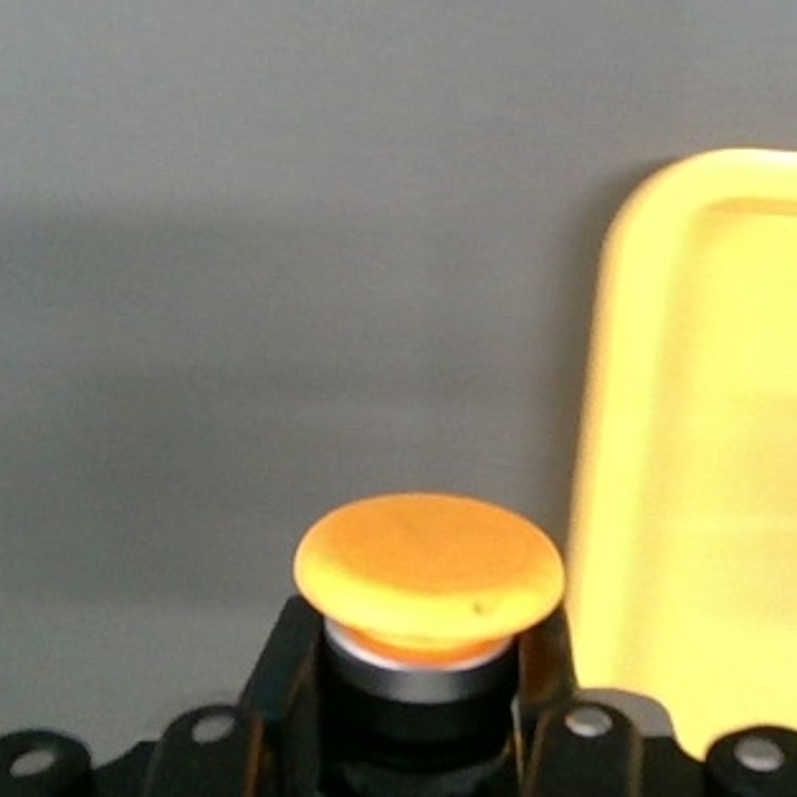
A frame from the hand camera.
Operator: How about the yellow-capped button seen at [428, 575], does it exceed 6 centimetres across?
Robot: no
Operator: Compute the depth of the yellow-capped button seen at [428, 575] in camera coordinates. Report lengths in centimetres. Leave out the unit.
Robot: 13.7
